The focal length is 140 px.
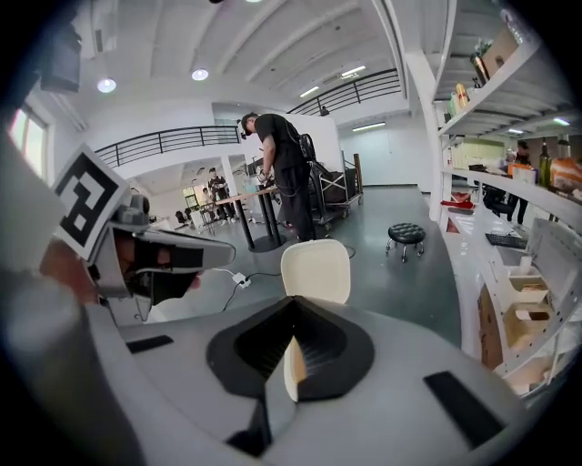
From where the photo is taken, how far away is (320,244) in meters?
0.358

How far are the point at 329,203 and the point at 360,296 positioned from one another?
223.0 cm

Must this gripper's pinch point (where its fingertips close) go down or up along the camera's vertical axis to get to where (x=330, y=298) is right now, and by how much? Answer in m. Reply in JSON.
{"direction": "down", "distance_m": 0.164}

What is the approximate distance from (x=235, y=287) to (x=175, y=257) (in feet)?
4.140

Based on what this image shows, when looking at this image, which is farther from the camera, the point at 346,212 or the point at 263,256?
the point at 346,212

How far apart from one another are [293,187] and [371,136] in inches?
204.26

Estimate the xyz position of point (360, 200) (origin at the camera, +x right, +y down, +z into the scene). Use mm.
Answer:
(1887, -790, 3496)

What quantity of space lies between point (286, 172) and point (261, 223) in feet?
7.114

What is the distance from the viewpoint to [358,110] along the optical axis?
3416 millimetres

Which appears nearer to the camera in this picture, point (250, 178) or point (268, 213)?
point (268, 213)

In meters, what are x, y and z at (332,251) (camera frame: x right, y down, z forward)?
(0.111, 0.060, 0.362)

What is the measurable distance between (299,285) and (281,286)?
31.72 inches

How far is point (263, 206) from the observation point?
2.198 metres

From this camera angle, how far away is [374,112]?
3140 millimetres

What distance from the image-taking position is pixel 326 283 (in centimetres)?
39.0

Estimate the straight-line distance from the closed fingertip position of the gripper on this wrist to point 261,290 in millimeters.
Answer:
1135

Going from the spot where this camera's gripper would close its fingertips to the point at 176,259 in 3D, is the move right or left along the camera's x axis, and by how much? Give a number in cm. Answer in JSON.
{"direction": "left", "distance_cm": 10.2}

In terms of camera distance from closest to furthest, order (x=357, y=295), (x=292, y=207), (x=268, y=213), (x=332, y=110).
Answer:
(x=357, y=295) < (x=292, y=207) < (x=268, y=213) < (x=332, y=110)

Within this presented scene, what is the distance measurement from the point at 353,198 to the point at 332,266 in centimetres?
280.0

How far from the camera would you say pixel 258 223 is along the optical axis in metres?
3.369

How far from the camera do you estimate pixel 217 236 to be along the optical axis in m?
3.182

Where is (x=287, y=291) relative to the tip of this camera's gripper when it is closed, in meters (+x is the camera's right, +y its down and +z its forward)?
(-0.003, 0.129, 0.278)

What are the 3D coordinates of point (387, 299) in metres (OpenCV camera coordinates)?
(0.630, 0.459, 0.738)

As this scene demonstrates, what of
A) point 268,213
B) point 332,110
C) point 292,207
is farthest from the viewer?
point 332,110

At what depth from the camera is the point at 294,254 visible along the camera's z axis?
14.35 inches

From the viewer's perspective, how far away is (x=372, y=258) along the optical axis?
117.5 centimetres

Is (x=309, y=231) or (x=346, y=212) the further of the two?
(x=346, y=212)
